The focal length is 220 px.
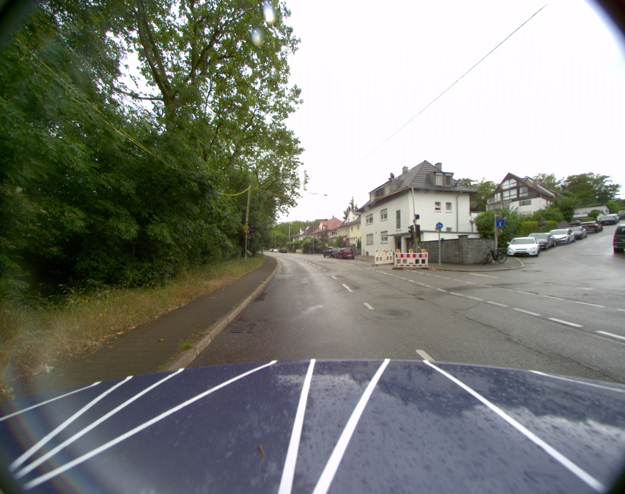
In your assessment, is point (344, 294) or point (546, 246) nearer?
point (344, 294)

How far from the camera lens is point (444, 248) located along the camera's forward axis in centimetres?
1593

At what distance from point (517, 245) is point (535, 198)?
44545 millimetres

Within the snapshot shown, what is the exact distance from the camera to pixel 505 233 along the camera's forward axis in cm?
2024

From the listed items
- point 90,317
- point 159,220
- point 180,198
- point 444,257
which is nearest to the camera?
point 90,317

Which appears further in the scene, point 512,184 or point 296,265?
point 512,184

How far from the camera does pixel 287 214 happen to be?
30639 millimetres

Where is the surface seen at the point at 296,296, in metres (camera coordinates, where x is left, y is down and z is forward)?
(0.62, 1.64, 7.72)

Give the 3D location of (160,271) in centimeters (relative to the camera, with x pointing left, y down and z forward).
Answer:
(532, 77, 762)

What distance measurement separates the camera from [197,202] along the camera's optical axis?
5916 millimetres

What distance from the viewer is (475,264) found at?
1424 cm

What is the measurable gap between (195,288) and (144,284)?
5.00 ft

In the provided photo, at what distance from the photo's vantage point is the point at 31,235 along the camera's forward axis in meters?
3.96

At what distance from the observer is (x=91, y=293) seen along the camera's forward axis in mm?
5560

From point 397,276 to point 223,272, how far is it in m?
8.71

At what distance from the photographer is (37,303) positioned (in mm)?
5618

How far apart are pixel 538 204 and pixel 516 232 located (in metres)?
39.6

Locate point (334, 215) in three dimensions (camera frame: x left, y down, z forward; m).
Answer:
(-7.23, -11.93, 77.88)

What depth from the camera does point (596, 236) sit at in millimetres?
27103

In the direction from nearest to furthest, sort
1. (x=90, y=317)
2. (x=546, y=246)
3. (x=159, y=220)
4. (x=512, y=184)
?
(x=90, y=317), (x=159, y=220), (x=546, y=246), (x=512, y=184)

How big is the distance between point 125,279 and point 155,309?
7.20ft

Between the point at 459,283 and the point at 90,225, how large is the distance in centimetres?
1198

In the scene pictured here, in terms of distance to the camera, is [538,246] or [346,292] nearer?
[346,292]
